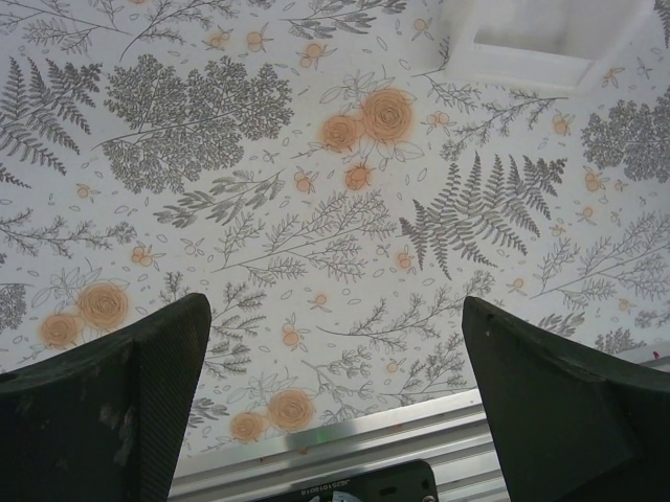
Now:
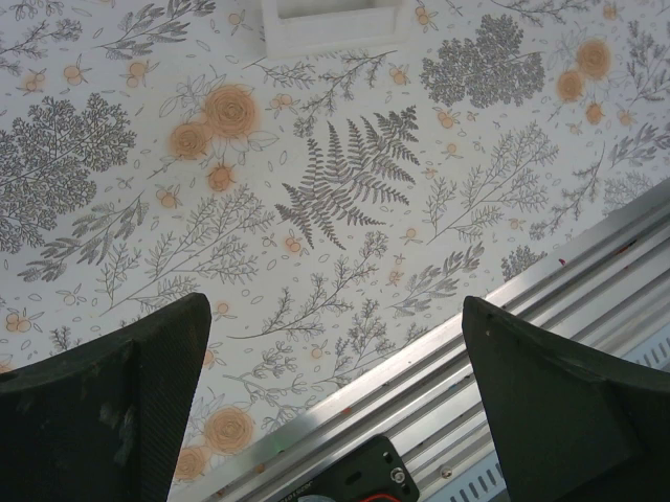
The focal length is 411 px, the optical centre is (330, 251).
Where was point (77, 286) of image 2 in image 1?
[200, 239]
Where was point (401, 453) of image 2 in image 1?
[438, 483]
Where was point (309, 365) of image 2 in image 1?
[381, 376]
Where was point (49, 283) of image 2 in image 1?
[177, 230]
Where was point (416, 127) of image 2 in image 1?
[560, 181]
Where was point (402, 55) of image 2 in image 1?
[571, 105]
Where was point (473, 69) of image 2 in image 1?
[639, 138]
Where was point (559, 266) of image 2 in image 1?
[651, 358]
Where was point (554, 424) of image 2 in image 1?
on the gripper
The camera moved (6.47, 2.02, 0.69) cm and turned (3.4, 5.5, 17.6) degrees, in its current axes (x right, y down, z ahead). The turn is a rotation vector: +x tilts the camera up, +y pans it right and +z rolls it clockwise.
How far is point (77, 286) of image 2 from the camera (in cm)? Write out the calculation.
In image 1: (200, 239)
Lens distortion: small
Corrected for the turn = (200, 239) rotated by (-3.4, -5.5, -17.6) degrees = (162, 311)
Parallax in x = 162 − 77 = 85 px
Pixels from centre = 162 − 330 = -168 px
Depth = (focal length × move right − pixels from centre × move ahead) / parallax = (411 × 6.47 − (-168) × 0.69) / 85 = (2659.17 − (-115.92)) / 85 = 2775.09 / 85 = 32.6 cm
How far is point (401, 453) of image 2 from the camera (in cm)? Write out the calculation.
In image 1: (438, 483)
Lens distortion: small
Corrected for the turn = (438, 483) rotated by (-3.4, -5.5, -17.6) degrees = (469, 470)
Parallax in x = 469 − 401 = 68 px
Pixels from centre = 469 − 330 = 139 px
Depth = (focal length × move right − pixels from centre × move ahead) / parallax = (411 × 6.47 − 139 × 0.69) / 68 = (2659.17 − 95.91) / 68 = 2563.26 / 68 = 37.7 cm
